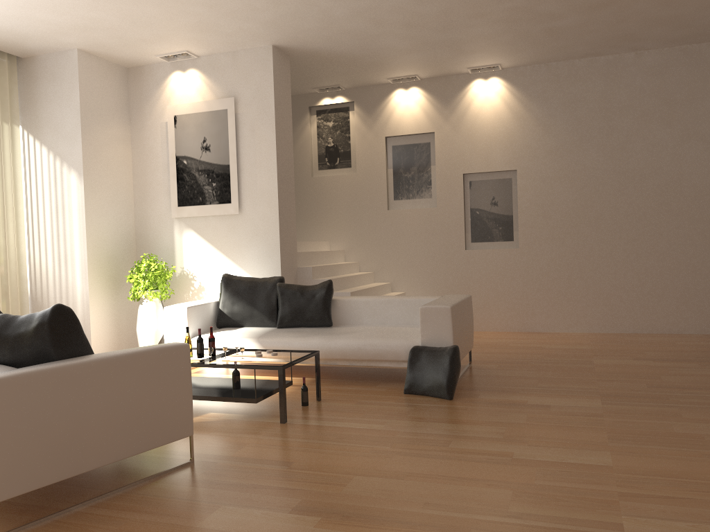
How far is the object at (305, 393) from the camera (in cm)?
507.1
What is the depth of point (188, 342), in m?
5.08
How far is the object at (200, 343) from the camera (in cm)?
507.9
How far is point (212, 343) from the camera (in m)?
5.12
